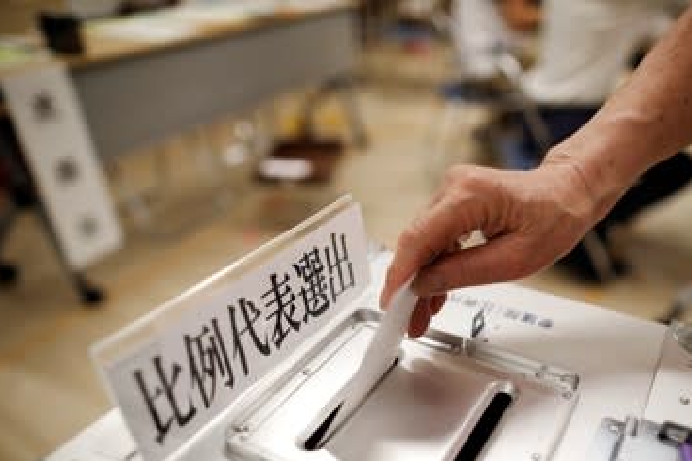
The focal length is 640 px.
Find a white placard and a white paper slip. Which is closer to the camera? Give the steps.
White placard: at (232, 333), depth ≈ 45.6 cm
White paper slip: at (368, 368), depth ≈ 50.4 cm
Depths: 45.6 < 50.4
Closer to the camera: white placard
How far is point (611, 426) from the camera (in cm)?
50.1
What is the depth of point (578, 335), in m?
0.605
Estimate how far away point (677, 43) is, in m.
0.560
